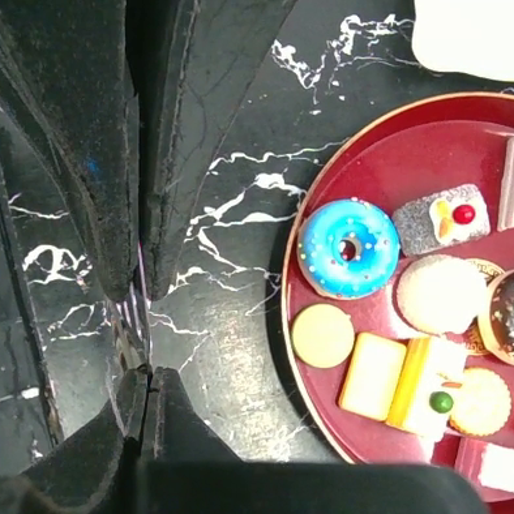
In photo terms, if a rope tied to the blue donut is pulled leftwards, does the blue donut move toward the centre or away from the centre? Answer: Toward the centre.
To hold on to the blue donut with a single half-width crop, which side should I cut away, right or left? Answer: Left.
